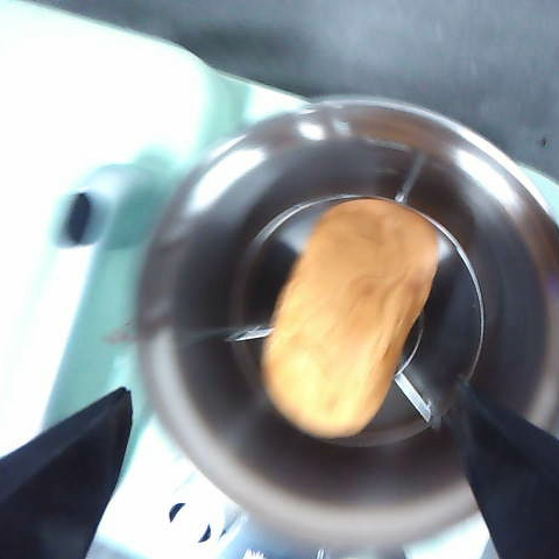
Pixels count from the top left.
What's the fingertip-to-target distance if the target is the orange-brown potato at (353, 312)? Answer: 74 millimeters
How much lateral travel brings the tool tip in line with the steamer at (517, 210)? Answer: right 67 millimeters
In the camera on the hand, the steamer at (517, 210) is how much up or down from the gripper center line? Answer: up 34 millimeters
